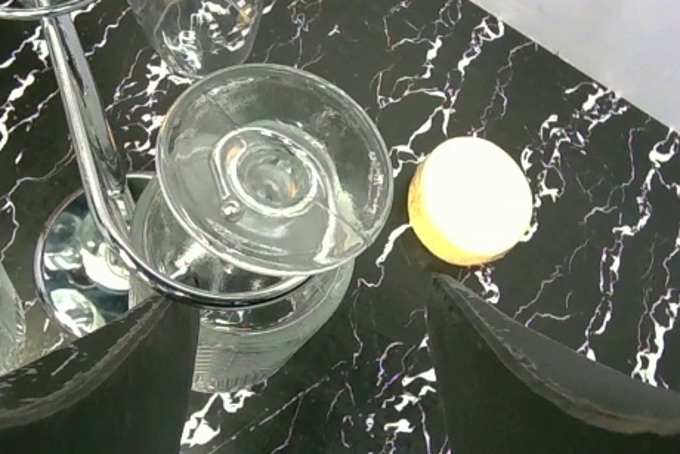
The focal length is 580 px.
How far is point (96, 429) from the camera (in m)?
0.079
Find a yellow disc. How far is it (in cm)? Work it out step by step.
Position in the image: (470, 201)
Endpoints: (430, 152), (507, 252)
Size in the image = √((507 - 430)² + (252 - 152)²) = 126 px
Actual size ≈ 10.5 cm
Depth = focal length · actual size / size in the image = 580 · 10.5 / 126 = 48.3 cm
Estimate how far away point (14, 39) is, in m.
0.508
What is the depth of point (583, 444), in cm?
6.2
